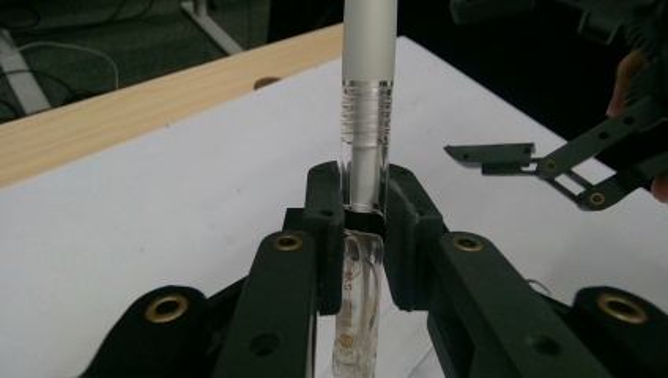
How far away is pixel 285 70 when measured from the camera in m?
0.46

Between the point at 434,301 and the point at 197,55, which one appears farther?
the point at 197,55

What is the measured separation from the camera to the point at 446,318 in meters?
0.07

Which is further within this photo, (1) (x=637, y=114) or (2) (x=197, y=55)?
(2) (x=197, y=55)

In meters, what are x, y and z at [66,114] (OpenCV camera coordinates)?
(-0.270, -0.076, 0.343)

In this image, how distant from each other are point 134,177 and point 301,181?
145 millimetres

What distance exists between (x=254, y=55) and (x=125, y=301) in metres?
0.35

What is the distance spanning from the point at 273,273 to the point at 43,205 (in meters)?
0.29

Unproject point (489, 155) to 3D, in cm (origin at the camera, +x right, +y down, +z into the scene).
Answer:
(7.7, -1.7, 17.0)

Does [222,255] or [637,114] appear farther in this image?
[222,255]

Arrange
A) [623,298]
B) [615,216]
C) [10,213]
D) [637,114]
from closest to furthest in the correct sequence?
[623,298]
[637,114]
[10,213]
[615,216]

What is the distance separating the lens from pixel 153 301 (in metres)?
0.06

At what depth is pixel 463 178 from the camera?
373 millimetres

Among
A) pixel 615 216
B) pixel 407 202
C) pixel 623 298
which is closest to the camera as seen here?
pixel 623 298

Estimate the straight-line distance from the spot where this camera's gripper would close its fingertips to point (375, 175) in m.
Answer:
0.02

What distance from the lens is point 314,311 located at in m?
0.06

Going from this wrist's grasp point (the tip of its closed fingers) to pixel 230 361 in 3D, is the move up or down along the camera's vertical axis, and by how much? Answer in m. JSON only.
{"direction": "down", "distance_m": 0.017}

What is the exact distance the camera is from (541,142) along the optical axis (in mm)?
444

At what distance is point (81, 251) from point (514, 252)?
365mm

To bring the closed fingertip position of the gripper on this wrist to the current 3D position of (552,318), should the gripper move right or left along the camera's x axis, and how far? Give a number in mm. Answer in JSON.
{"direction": "right", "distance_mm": 25}

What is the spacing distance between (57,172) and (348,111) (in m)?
0.30

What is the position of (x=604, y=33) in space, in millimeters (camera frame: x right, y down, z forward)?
(129, -74, 162)

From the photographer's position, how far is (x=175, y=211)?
281 millimetres

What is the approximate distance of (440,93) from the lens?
0.47 metres

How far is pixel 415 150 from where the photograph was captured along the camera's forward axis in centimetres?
38.5

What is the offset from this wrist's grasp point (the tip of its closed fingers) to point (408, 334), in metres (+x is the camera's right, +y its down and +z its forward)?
(0.047, 0.102, 0.144)

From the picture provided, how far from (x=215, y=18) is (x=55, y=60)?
0.65m
